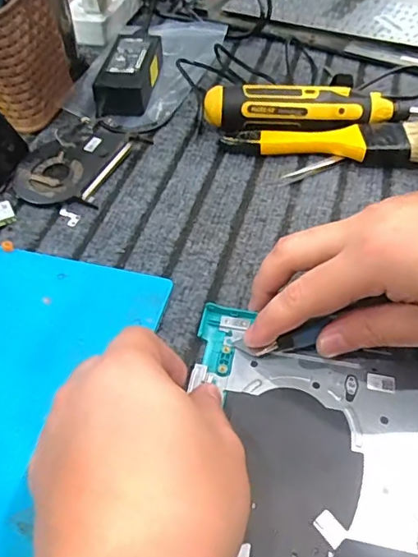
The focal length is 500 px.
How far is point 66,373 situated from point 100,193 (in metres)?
0.169

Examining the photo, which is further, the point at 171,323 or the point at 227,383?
the point at 171,323

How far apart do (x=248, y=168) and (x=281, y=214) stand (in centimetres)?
6.2

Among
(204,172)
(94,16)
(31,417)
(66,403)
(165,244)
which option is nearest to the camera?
(66,403)

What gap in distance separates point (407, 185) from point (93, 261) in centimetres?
25.9

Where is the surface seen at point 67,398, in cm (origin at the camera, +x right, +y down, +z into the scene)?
(-5.8, 4.9, 20.4)

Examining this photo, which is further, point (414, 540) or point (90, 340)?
point (90, 340)

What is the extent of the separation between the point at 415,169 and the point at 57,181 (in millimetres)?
295

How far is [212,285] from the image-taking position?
341 mm

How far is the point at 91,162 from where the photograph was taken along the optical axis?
0.417m

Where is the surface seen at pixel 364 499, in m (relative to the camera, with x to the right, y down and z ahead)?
(0.077, 0.109, 0.245)

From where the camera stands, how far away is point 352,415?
274 millimetres

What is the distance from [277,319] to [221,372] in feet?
0.166

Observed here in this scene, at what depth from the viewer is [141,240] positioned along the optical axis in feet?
1.216

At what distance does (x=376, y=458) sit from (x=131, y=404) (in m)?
0.144

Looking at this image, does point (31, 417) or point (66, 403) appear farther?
point (31, 417)

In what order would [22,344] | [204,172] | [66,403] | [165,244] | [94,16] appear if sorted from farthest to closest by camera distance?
[94,16]
[204,172]
[165,244]
[22,344]
[66,403]

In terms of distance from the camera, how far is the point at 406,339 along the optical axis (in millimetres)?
251

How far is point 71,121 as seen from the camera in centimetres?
47.5

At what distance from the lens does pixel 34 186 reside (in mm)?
402

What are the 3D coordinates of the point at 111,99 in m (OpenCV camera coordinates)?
(-0.091, -0.167, 0.464)

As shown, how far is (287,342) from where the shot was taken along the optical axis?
0.945 ft

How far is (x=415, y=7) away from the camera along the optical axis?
61.0 centimetres
